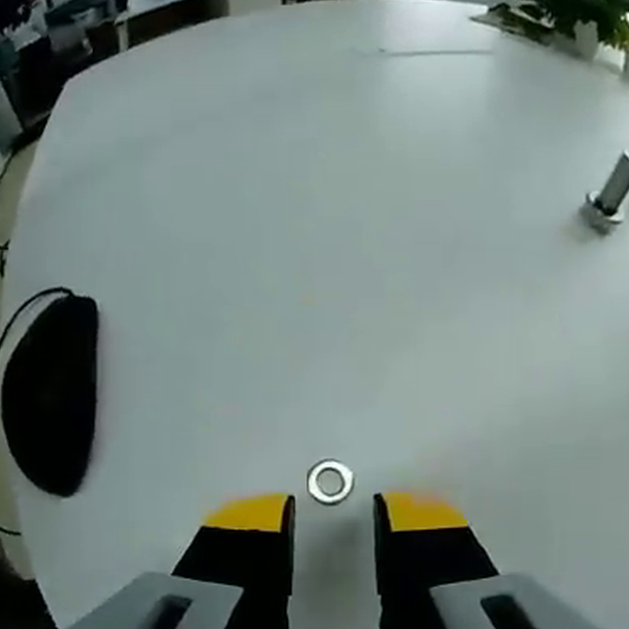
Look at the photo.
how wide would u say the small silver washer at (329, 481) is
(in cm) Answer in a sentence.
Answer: The span of the small silver washer at (329, 481) from edge to edge is 1.9 cm.
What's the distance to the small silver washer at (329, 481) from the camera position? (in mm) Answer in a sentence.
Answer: In camera coordinates, the small silver washer at (329, 481) has a depth of 144 mm.
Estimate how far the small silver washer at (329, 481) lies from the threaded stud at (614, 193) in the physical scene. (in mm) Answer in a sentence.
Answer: Between the threaded stud at (614, 193) and the small silver washer at (329, 481), the distance is 269 mm.
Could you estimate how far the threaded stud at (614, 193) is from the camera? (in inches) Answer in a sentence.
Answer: The threaded stud at (614, 193) sits 7.2 in from the camera.
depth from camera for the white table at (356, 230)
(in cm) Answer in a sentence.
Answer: Along the camera's viewing axis, the white table at (356, 230) is 20.9 cm out.
